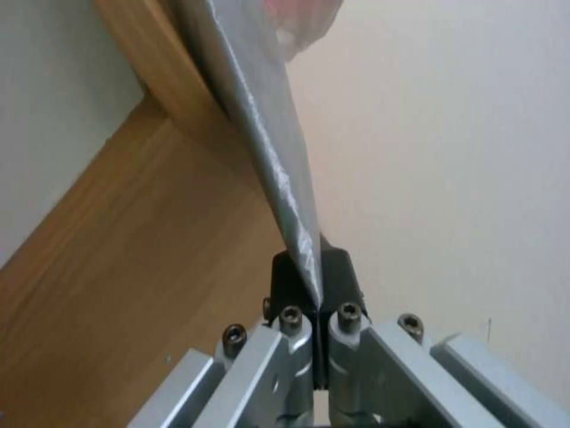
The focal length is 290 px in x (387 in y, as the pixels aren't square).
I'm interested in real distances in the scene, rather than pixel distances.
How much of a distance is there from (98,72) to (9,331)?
0.270 feet

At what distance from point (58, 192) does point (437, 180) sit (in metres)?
0.392

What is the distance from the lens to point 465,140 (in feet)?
1.218

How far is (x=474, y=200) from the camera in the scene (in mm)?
358

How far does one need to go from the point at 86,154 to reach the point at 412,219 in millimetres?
365

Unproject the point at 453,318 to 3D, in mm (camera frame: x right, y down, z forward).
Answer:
(203, 94, 345)

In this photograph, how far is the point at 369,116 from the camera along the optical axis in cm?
41.0

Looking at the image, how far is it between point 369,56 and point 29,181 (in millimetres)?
424

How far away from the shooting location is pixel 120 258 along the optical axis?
0.122m

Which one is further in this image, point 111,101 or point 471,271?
point 471,271

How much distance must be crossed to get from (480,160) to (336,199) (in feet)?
0.603

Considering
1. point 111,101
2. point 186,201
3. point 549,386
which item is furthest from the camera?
point 549,386

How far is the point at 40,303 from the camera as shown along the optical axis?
108mm

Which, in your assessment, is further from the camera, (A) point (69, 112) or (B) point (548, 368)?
(B) point (548, 368)

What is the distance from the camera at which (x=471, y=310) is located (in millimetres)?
341

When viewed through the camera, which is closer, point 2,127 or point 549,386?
point 2,127

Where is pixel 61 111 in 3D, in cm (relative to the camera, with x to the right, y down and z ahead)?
(-7.5, -2.6, 9.5)

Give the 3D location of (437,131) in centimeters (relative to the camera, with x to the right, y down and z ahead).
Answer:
(20.3, -8.4, 38.3)

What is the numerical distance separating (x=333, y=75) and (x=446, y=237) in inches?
9.19

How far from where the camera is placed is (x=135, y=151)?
0.096 metres

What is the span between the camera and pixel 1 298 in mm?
100

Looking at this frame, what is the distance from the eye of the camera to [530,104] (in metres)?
0.358

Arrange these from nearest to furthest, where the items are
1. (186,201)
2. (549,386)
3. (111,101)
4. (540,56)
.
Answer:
1. (111,101)
2. (186,201)
3. (549,386)
4. (540,56)
